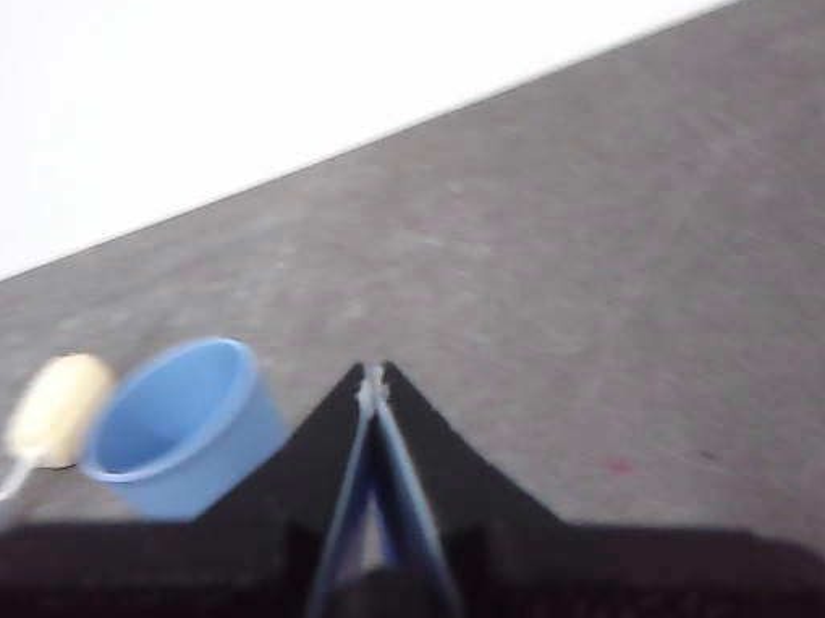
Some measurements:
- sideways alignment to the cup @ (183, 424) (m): 0.092 to the left
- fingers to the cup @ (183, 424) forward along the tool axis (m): 0.185
